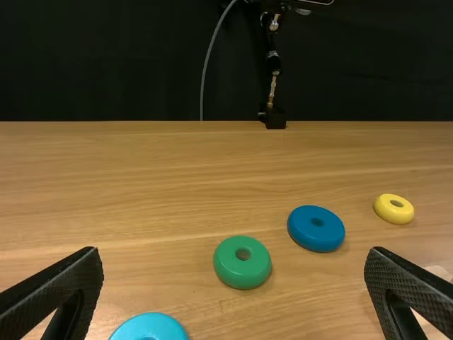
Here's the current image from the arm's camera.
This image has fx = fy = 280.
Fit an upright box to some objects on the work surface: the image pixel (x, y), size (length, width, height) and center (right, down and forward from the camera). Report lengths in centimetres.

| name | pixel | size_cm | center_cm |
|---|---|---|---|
| green ring | [237, 273] | [5.3, 5.3, 2.0] | [1.4, 9.4, 27.4] |

